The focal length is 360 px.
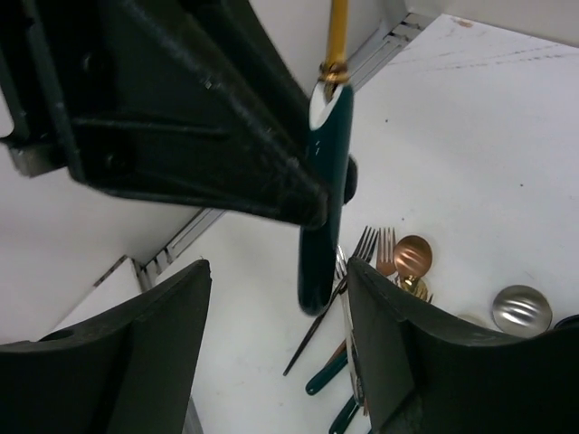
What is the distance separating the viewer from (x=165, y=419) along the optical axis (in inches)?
3.66

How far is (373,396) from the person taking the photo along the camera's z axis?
0.338 feet

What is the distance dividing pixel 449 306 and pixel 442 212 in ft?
0.385

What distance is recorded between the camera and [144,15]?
0.298 ft

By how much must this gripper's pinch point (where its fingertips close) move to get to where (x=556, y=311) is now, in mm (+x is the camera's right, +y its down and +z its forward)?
(258, 68, 187)

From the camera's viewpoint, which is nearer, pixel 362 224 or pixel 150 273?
pixel 362 224

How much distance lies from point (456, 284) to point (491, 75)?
1.021 ft

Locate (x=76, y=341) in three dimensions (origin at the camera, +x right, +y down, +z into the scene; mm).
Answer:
(-41, 23, 67)

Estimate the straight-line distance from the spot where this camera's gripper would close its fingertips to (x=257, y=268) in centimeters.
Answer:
40.3

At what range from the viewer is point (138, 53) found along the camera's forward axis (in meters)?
0.101

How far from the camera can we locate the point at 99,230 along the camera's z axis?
0.679m

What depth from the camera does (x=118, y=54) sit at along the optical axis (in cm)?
10.4

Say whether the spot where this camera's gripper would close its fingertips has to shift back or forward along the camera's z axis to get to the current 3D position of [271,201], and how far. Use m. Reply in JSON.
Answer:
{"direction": "back", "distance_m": 0.044}

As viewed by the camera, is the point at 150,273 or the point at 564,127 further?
the point at 150,273

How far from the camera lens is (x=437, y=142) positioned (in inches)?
19.34

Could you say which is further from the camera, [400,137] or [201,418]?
[400,137]

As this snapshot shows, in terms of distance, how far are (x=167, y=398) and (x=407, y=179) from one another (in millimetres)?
449

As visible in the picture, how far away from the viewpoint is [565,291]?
1.114 feet

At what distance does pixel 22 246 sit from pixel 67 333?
0.688m

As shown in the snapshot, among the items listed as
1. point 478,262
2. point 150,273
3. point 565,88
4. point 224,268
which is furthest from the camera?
point 150,273

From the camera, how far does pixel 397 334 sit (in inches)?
3.06

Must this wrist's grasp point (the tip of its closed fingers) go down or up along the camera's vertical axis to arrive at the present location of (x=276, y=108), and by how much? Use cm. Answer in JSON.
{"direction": "up", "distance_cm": 5.4}

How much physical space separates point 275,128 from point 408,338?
0.062 metres

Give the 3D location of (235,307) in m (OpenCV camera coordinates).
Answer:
(-0.082, 0.131, 0.529)

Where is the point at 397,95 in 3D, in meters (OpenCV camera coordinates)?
(0.170, -0.199, 0.570)

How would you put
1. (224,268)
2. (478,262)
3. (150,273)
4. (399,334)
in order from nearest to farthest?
(399,334)
(478,262)
(224,268)
(150,273)

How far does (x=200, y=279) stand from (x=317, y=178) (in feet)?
0.199
